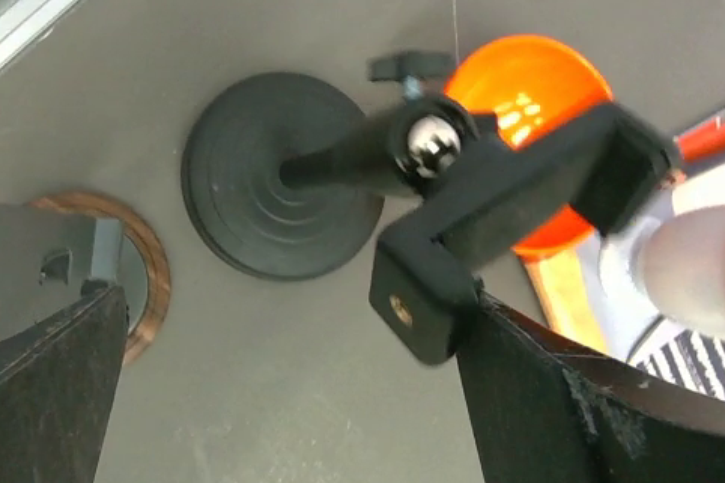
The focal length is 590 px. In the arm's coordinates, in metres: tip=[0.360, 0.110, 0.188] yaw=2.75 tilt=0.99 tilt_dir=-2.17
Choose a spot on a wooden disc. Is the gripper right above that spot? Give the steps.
Wooden disc: pixel (143, 232)
Spot straight below the gripper: (195, 290)
Error right in the image ≈ -0.027 m
Error up in the image ≈ 0.029 m
Image right, in the arm's axes = (cos(yaw), sin(yaw)) = (cos(2.75), sin(2.75)) = (-0.924, 0.382)
Image up, in the arm's axes = (-sin(yaw), cos(yaw)) = (-0.382, -0.924)
Move = error right × image right + error up × image up = -0.027 × (-0.924, 0.382) + 0.029 × (-0.382, -0.924) = (0.014, -0.037) m
New position = tip + move = (0.360, 0.110) + (0.014, -0.037) = (0.374, 0.073) m
Distance to move = √(0.014² + (-0.037)²) = 0.040 m
Lined up (within 0.02 m)? 0.040 ≥ 0.02, so no
